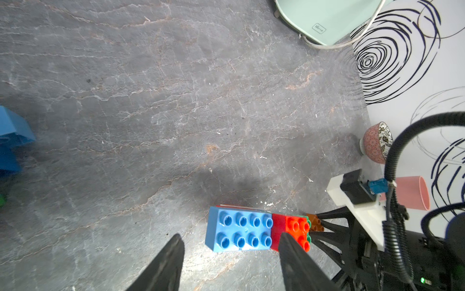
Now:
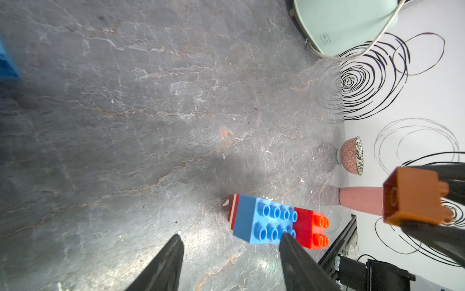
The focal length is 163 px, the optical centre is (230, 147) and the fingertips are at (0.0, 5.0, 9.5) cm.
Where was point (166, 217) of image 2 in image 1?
[157, 230]
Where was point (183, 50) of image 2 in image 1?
[161, 84]
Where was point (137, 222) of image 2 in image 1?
[131, 237]
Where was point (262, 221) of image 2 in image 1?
[226, 231]
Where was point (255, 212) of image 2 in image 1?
[218, 223]
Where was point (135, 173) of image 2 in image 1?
[126, 197]
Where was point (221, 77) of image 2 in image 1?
[201, 99]
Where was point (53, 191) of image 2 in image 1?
[64, 218]
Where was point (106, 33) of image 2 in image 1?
[94, 91]
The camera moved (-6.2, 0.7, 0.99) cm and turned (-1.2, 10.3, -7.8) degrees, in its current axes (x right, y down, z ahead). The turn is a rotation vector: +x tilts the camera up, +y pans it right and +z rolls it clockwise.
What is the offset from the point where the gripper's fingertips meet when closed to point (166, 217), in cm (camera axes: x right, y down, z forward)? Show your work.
Match in image 1: (157, 230)
Lens distortion: small
With the camera's turn undone = (157, 230) rotated by (1.2, -10.3, 7.8) degrees = (107, 221)
Shift in x = 107 - 166 = -59 px
Pixels from centre = 107 - 230 = -123 px
Depth = (focal length * move right - pixels from centre * move ahead) / shift = (163 * (-6.2) - (-123) * 0.99) / (-59) = (-1010.6 - (-121.77)) / (-59) = -888.83 / (-59) = 15.1 cm
Right of the camera: about -5.9 cm
Down from the camera: about 6.1 cm
Offset = (right, down, depth) - fingertips = (-5.9, 6.1, 15.1) - (0.0, 5.0, 9.5) = (-5.9, 1.1, 5.6) cm
If I closed now, would that point be between the fingertips? no
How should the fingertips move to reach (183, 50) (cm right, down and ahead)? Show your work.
Match in image 1: (161, 84)
Lens distortion: small
With the camera's turn undone = (161, 84) rotated by (1.2, -10.3, 7.8) degrees = (133, 62)
Shift in x = 133 - 183 = -50 px
Pixels from centre = 133 - 230 = -97 px
Depth = (focal length * move right - pixels from centre * move ahead) / shift = (163 * (-6.2) - (-97) * 0.99) / (-50) = (-1010.6 - (-96.03)) / (-50) = -914.57 / (-50) = 18.3 cm
Right of the camera: about -5.2 cm
Down from the camera: about -10.2 cm
Offset = (right, down, depth) - fingertips = (-5.2, -10.2, 18.3) - (0.0, 5.0, 9.5) = (-5.2, -15.2, 8.8) cm
If I closed now, would that point be between the fingertips? no
